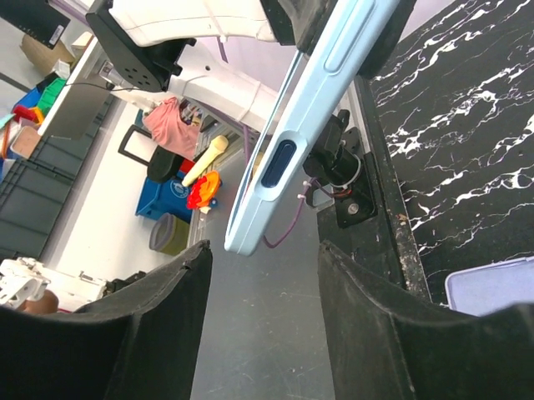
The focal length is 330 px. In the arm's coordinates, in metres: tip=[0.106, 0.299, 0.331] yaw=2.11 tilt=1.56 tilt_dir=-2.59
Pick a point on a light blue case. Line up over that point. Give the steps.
Light blue case: at (356, 22)
Going straight down, the gripper lands at: (491, 366)
Offset right in the image: about 0.084 m (measured in the arm's xy plane; from this camera angle, the point appears left of the landing spot)
Offset up in the image: about -0.001 m
Image right, in the arm's axes = (cos(yaw), sin(yaw)) = (cos(2.11), sin(2.11)) = (-0.513, 0.858)
Image up, in the arm's axes = (-sin(yaw), cos(yaw)) = (-0.858, -0.513)
Move = offset right * image right + offset up * image up = 0.084 * (-0.513, 0.858) + (-0.001) * (-0.858, -0.513) = (-0.042, 0.073) m
New position = tip + move = (0.106, 0.299) + (-0.042, 0.073) = (0.064, 0.372) m
Length of the move = sqrt((-0.042)^2 + 0.073^2) = 0.084 m
Lined up already (within 0.02 m)? 0.084 >= 0.02, so no
